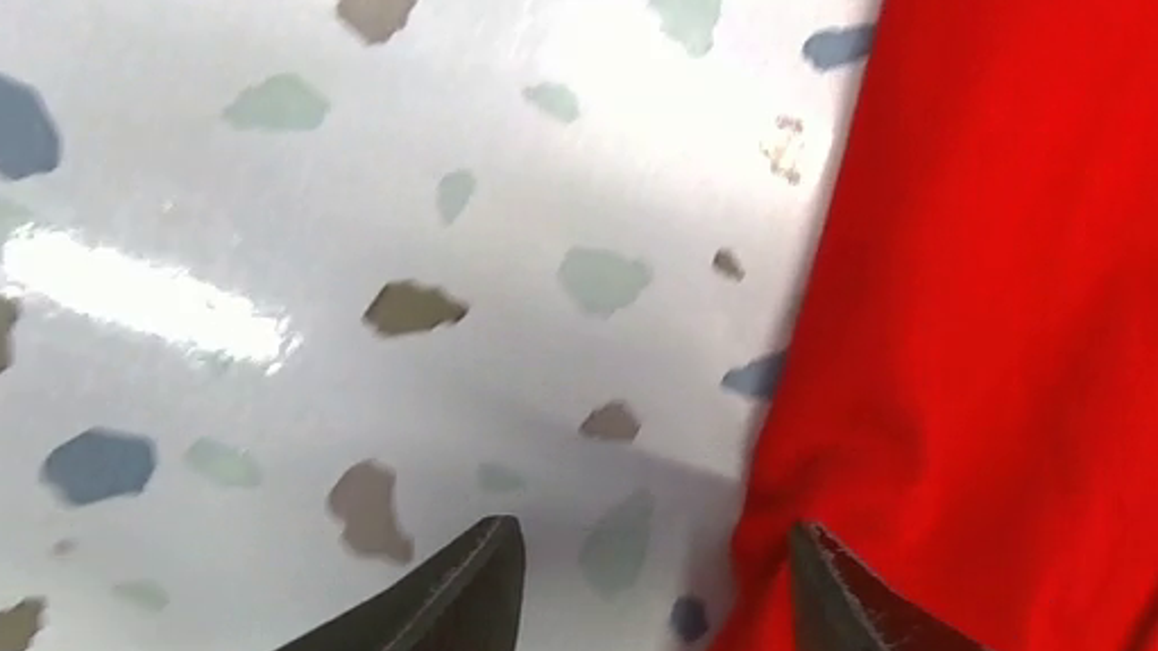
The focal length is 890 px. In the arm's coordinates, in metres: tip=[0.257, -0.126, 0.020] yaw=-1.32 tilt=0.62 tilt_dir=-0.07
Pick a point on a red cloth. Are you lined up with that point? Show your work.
Red cloth: pixel (1097, 391)
Going straight down, the gripper lands at: (639, 510)
Offset right in the picture ~ 0.087 m
Offset up in the picture ~ 0.020 m
Picture right, in the arm's axes = (cos(yaw), sin(yaw)) = (cos(-1.32), sin(-1.32)) = (0.248, -0.969)
Picture up, in the arm's axes = (-sin(yaw), cos(yaw)) = (0.969, 0.248)
Move = offset right * picture right + offset up * picture up = 0.087 * (0.248, -0.969) + 0.020 * (0.969, 0.248) = (0.041, -0.079) m
New position = tip + move = (0.257, -0.126) + (0.041, -0.079) = (0.298, -0.205) m
Distance to move = sqrt(0.041**2 + (-0.079)**2) = 0.089 m
Lined up (within 0.02 m)? 0.089 >= 0.02, so no
